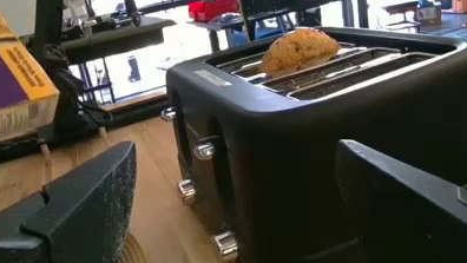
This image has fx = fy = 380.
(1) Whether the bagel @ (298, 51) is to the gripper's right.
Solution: Yes.
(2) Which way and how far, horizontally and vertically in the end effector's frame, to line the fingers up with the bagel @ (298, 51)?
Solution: Move 0.082 m right and 0.042 m down.
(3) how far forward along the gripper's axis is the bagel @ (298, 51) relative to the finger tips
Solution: About 0.274 m, forward only.
